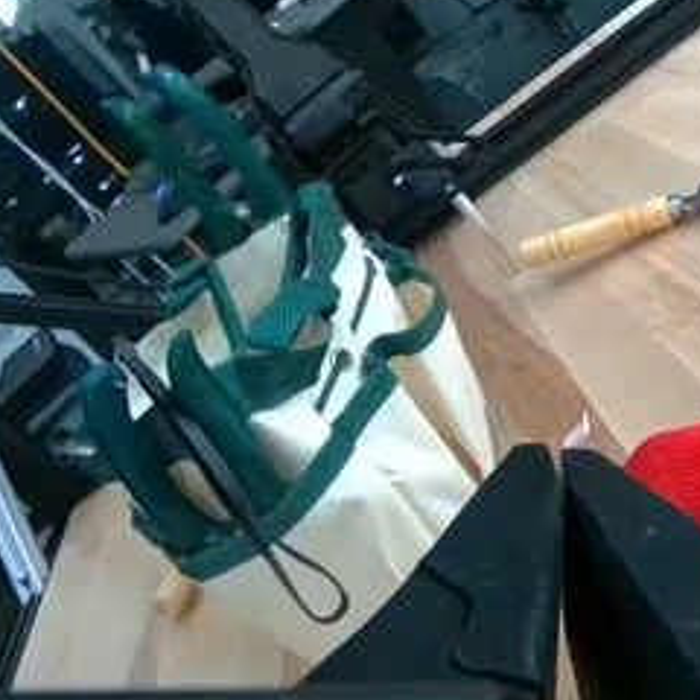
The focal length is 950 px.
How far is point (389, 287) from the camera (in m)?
0.40
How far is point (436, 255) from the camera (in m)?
0.72
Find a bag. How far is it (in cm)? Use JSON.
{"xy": [307, 360], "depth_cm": 32.6}
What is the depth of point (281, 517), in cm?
31.3
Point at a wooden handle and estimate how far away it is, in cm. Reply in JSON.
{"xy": [613, 228], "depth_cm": 53.7}
